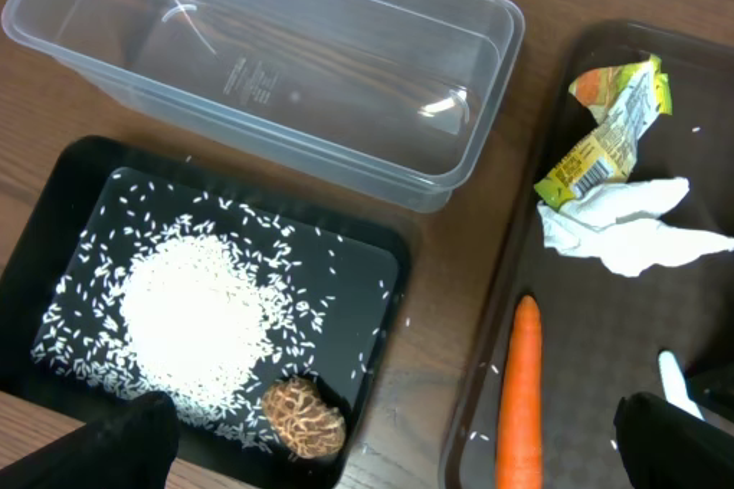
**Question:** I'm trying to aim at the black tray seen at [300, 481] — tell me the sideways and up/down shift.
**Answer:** 6.9 centimeters to the left, 21.0 centimeters down.

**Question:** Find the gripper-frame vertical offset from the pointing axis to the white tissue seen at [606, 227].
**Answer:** 5.6 centimeters down.

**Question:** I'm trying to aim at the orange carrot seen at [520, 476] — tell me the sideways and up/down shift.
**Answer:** 7.7 centimeters to the right, 18.9 centimeters down.

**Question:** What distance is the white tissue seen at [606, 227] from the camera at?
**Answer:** 32.7 centimeters.

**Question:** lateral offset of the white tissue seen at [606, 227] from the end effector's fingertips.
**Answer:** 14.4 centimeters to the right.

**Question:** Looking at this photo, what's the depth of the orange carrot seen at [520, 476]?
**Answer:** 30.0 centimeters.

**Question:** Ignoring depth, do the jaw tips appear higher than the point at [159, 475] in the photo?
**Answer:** Yes.

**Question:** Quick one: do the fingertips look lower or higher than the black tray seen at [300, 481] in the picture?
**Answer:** Higher.

